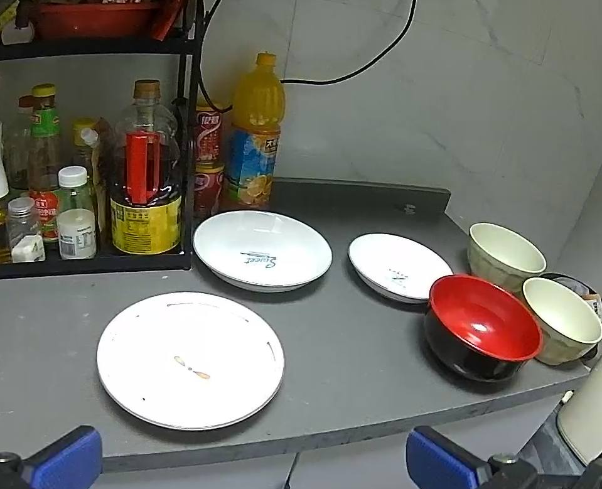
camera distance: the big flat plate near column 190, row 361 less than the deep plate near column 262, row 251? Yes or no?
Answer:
Yes.
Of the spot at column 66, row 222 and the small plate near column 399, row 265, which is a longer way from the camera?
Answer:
The small plate near column 399, row 265.
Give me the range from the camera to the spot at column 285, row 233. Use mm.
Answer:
742 mm.
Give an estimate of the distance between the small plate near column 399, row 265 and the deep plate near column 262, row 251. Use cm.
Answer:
22.4 cm.
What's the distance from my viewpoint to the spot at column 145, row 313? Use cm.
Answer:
51.9 cm.
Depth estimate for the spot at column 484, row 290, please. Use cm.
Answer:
62.7 cm.
